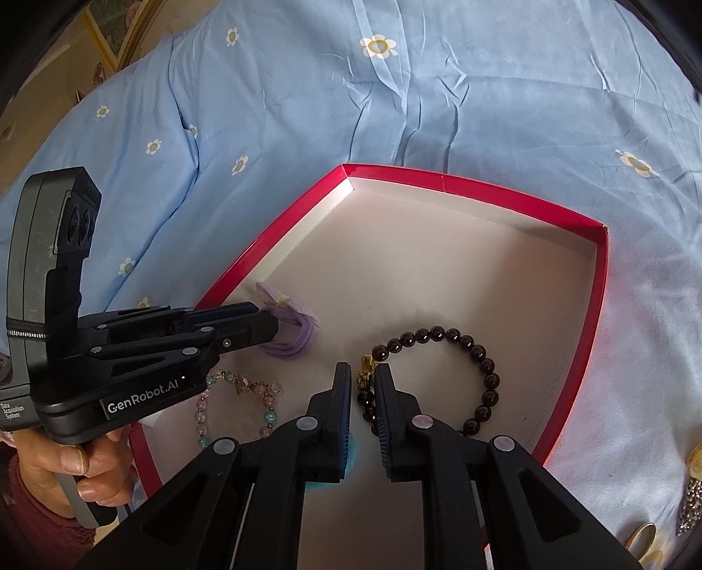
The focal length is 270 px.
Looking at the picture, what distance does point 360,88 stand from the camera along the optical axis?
0.917 ft

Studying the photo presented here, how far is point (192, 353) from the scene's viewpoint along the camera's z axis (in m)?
0.096

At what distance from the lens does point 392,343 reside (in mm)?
133

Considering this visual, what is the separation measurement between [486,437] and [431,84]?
0.353 metres

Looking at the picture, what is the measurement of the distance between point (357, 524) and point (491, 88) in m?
0.394

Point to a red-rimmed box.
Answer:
[601,280]

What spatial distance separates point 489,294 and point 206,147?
68.3 cm

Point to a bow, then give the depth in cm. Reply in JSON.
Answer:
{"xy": [294, 337], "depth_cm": 15.6}

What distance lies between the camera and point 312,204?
210 mm

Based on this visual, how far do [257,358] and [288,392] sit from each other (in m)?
0.035

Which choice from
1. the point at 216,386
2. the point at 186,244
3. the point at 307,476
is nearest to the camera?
the point at 307,476

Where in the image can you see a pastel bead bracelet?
(237,394)

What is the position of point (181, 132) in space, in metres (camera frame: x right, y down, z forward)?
(-0.455, -0.438, 0.490)

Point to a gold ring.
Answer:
(640, 537)

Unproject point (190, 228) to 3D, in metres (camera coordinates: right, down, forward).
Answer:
(-0.284, -0.123, 0.387)

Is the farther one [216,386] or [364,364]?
[216,386]

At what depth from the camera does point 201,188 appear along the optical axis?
49.1cm

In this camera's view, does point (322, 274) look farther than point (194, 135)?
No

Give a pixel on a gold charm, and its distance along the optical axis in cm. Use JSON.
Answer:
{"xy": [366, 373], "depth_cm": 12.8}

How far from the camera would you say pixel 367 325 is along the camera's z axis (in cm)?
14.9

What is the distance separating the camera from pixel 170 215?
20.39 inches

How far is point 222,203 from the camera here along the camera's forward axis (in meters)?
0.371
